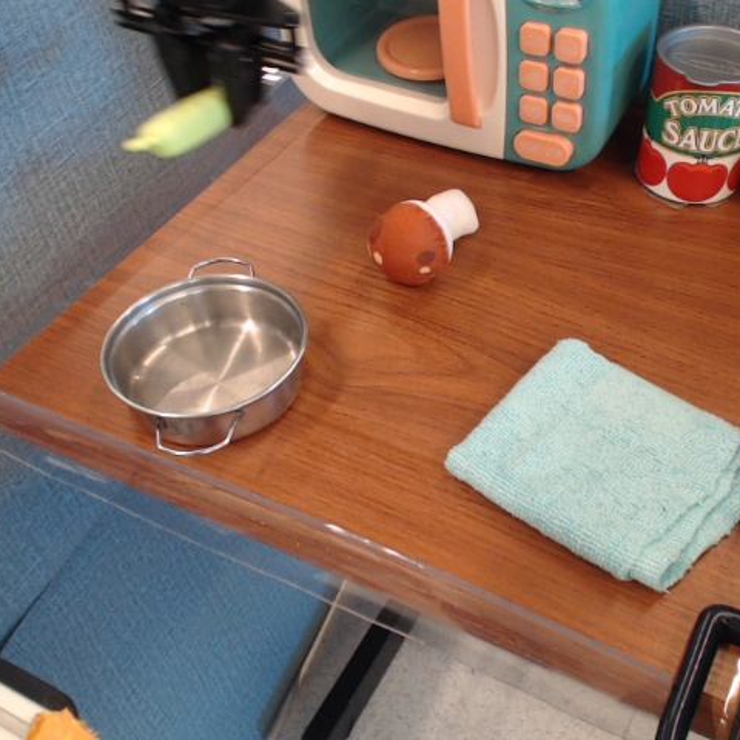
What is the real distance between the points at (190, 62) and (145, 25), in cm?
2.7
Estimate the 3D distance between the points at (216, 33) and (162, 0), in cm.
2.8
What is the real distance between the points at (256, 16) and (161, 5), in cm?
5.6
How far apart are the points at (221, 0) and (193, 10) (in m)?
0.014
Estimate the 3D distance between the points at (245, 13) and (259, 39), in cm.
1.9
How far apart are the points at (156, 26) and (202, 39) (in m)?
0.022
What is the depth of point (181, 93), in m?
0.488
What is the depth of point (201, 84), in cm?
49.9
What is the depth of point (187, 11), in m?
0.444
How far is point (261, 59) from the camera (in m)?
0.462
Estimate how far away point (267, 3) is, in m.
0.449
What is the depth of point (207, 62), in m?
0.498
